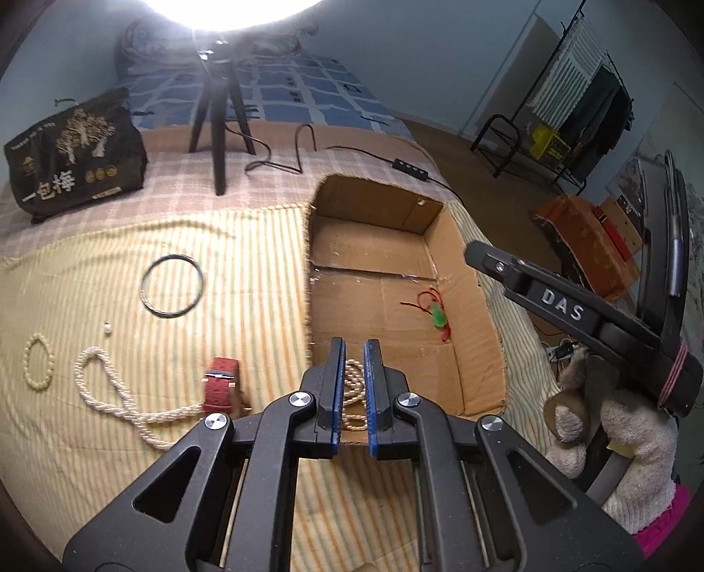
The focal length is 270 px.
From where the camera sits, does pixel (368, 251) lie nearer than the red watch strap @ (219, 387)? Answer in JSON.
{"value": false}
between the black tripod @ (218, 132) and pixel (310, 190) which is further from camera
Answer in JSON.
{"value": "pixel (310, 190)"}
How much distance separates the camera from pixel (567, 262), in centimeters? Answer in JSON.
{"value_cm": 122.2}
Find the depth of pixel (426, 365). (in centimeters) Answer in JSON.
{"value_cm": 25.6}
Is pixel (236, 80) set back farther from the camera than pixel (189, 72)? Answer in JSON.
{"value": false}
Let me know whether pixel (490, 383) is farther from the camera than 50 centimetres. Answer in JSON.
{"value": false}
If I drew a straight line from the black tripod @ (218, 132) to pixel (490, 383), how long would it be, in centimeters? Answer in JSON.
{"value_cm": 41.7}
